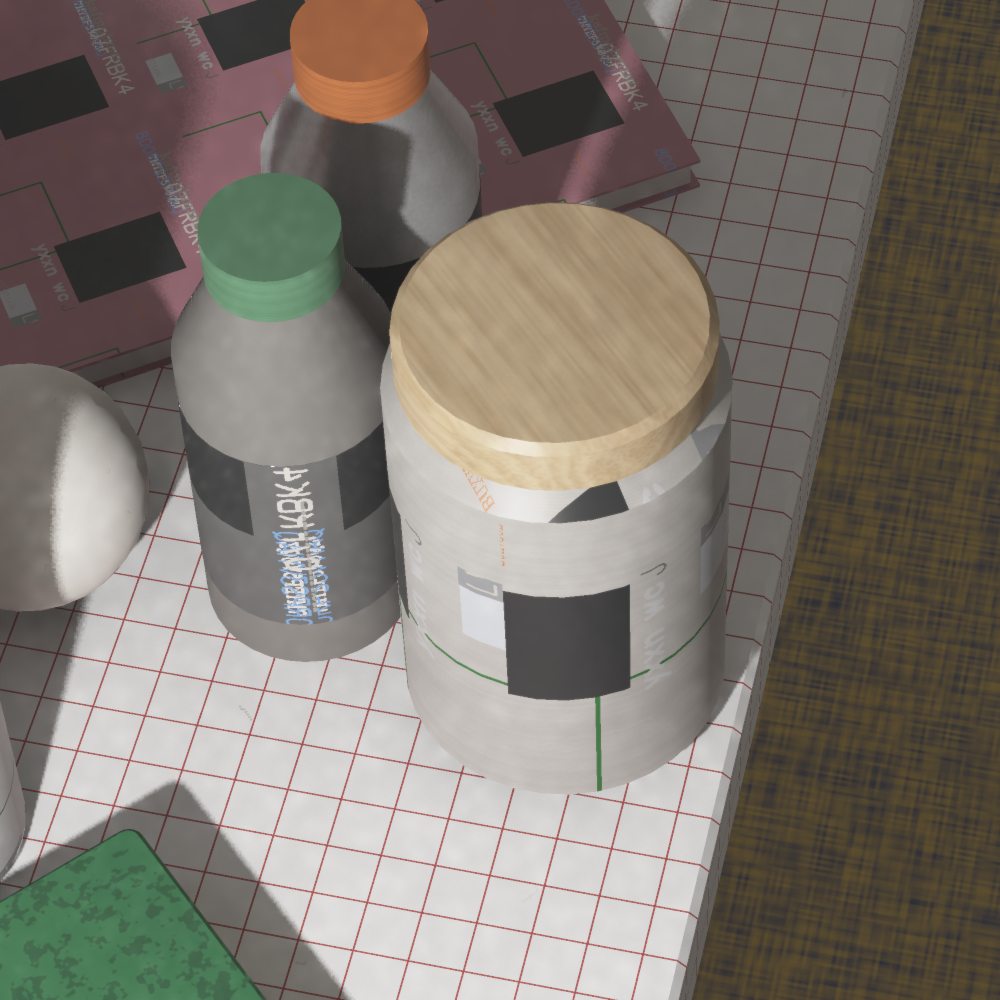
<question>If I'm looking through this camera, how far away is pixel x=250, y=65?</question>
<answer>about 98.0 cm</answer>
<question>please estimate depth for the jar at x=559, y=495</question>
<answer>about 76.8 cm</answer>
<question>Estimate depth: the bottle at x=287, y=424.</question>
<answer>about 81.1 cm</answer>
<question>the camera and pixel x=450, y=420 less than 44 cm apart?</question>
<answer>no</answer>
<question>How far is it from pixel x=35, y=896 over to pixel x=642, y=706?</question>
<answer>about 13.6 cm</answer>
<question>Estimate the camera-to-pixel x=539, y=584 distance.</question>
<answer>about 78.6 cm</answer>
